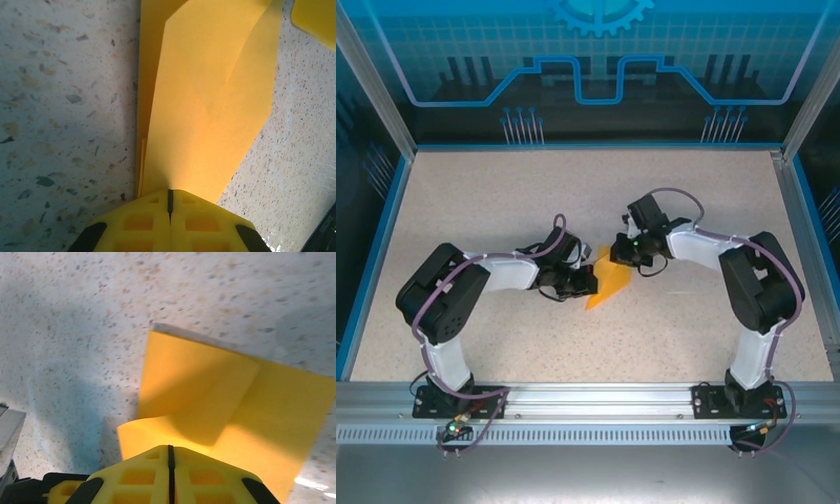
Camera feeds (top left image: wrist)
left or right from the fingertips to the folded layers at (210, 95)	Right
the folded layers at (210, 95) approach depth from the gripper tips	24 mm
in-hand camera vertical offset from the tool axis to the folded layers at (210, 95)	42 mm up
